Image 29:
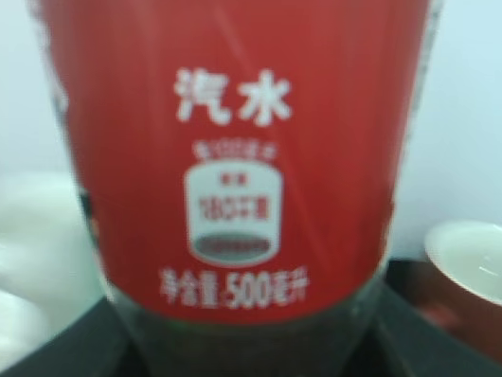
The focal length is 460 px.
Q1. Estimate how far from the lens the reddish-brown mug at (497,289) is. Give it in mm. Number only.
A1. 302

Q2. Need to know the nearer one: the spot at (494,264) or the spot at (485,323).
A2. spot at (485,323)

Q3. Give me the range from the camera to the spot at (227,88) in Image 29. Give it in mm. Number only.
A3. 52

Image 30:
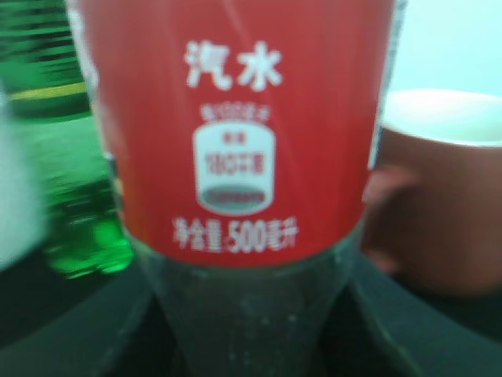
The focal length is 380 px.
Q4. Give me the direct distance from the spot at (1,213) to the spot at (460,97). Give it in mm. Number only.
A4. 273

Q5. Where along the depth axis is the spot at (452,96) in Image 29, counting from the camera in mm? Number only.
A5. 354

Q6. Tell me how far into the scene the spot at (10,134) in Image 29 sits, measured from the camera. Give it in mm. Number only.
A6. 415

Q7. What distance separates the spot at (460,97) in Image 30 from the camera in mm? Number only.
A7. 246

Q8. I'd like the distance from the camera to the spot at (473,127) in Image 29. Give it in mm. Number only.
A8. 364

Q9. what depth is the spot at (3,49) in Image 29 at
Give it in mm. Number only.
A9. 383

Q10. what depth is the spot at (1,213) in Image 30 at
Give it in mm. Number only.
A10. 198

